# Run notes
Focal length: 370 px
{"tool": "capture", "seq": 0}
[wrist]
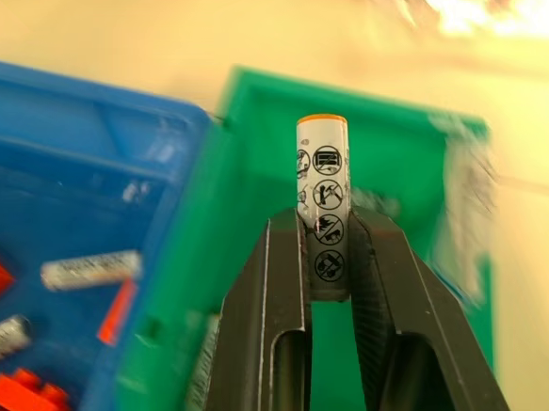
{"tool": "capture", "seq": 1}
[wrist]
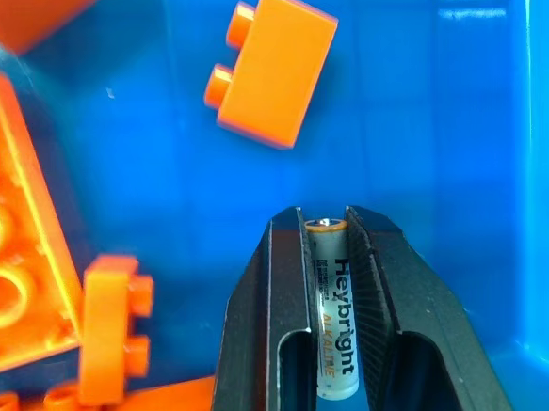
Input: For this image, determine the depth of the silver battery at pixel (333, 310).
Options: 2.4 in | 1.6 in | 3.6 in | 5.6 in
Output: 3.6 in
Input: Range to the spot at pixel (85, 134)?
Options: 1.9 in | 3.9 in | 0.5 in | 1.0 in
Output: 3.9 in
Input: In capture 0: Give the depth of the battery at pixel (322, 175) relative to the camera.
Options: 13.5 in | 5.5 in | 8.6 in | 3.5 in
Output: 3.5 in
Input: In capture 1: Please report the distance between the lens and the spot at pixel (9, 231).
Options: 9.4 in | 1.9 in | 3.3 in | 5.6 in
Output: 3.3 in
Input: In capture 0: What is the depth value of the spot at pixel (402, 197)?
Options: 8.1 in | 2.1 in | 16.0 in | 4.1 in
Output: 8.1 in
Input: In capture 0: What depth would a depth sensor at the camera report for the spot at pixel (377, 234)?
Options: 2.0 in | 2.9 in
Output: 2.9 in
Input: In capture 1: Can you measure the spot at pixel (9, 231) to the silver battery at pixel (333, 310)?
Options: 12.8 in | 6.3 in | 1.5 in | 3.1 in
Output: 3.1 in
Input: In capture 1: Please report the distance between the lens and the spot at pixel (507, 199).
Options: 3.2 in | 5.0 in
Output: 5.0 in
